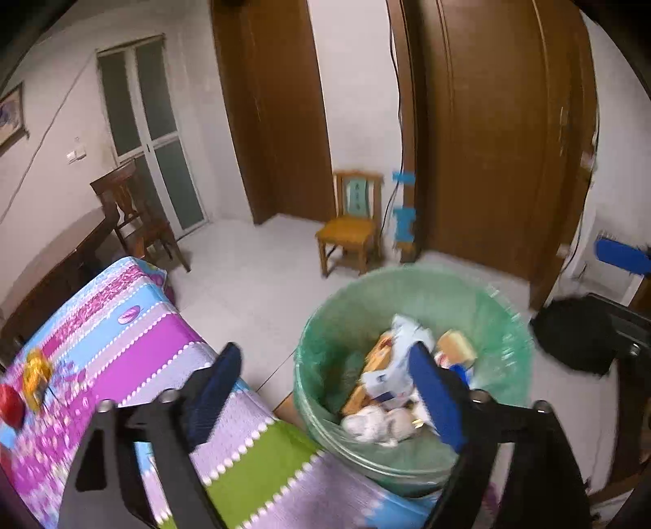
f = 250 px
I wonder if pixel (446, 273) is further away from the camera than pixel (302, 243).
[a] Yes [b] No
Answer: [b] No
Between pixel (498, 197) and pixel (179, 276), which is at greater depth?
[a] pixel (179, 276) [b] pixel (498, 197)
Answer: [a] pixel (179, 276)
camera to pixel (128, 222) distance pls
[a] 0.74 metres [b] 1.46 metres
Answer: [b] 1.46 metres
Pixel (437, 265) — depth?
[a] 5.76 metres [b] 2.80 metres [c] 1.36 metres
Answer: [c] 1.36 metres
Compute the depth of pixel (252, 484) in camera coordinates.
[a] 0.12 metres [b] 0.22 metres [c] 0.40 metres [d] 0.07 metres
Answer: [a] 0.12 metres
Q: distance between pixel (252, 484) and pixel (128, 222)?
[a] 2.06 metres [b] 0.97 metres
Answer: [a] 2.06 metres
